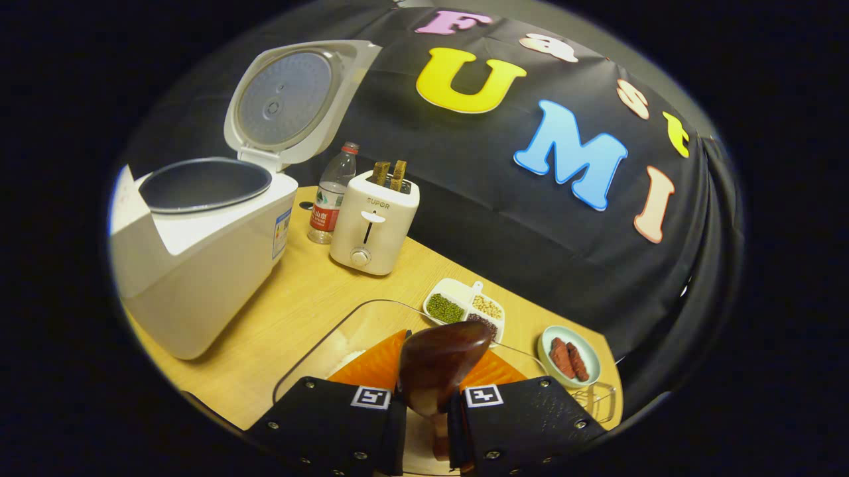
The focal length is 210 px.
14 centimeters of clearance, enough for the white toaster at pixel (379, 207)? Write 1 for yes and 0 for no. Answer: 1
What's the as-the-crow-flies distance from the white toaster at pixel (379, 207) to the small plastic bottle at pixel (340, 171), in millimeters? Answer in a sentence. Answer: The white toaster at pixel (379, 207) and the small plastic bottle at pixel (340, 171) sit about 113 millimeters from each other.
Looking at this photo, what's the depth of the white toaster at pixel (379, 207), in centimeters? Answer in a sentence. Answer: The white toaster at pixel (379, 207) lies at roughly 29.6 centimeters from the camera.
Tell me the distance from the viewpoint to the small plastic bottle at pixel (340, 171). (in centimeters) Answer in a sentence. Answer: From where the picture was taken, the small plastic bottle at pixel (340, 171) is about 32.0 centimeters away.
